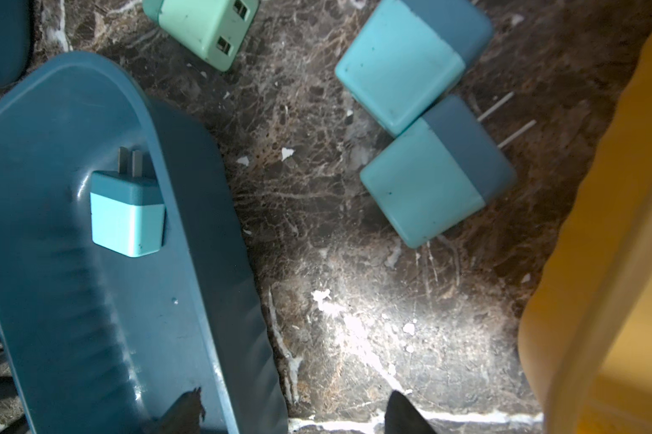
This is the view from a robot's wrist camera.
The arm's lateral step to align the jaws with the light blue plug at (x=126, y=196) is 3.8 inches left.
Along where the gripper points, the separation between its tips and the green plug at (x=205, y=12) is 4.2 inches.
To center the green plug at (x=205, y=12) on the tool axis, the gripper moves 1.7 inches left and 4.7 inches up.
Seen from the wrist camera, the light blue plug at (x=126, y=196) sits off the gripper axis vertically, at 1.3 inches up.
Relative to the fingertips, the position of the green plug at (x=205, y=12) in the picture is higher.
